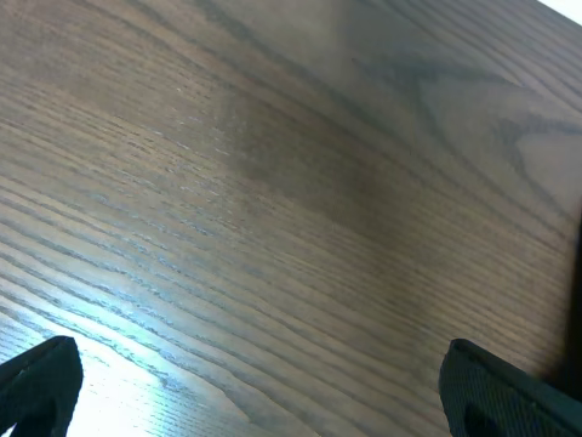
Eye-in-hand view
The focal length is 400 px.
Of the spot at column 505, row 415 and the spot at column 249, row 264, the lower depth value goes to the spot at column 505, row 415.
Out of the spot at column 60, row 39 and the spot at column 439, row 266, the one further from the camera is the spot at column 439, row 266.
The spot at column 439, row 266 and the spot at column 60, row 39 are 29.0 cm apart.
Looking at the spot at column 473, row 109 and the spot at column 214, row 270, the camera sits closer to the spot at column 214, row 270.
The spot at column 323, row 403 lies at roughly 26.3 cm from the camera.
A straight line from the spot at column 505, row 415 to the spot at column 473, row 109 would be 26.0 cm long.
